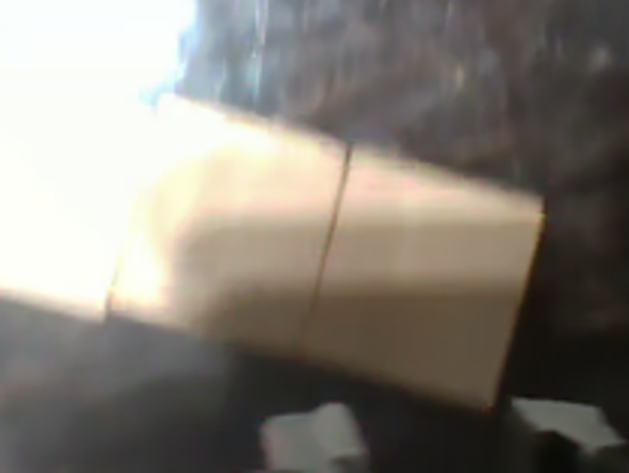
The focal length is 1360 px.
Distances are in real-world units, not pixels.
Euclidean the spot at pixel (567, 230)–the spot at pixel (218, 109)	0.103 metres
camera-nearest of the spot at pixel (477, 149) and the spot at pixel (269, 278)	the spot at pixel (269, 278)
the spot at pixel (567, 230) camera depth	0.389 metres
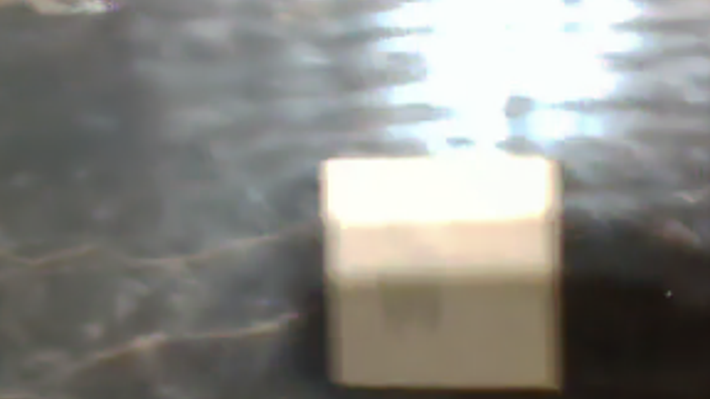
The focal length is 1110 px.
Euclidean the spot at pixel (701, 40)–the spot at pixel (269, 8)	0.111 metres
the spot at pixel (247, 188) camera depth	0.294 metres
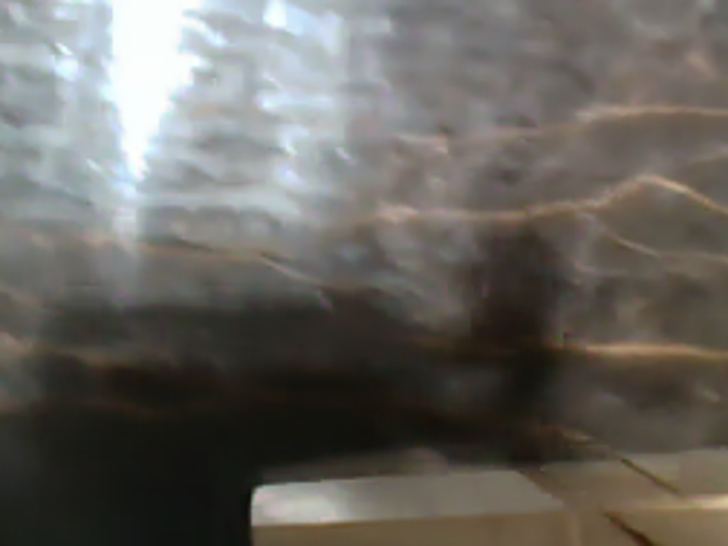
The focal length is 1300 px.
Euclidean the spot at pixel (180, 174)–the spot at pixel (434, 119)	0.072 metres
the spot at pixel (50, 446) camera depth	0.360 metres
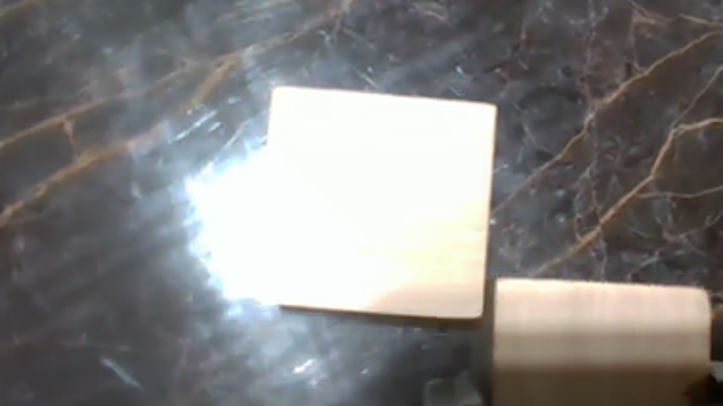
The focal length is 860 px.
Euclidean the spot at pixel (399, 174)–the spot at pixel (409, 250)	0.017 metres
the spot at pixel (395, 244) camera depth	0.188 metres
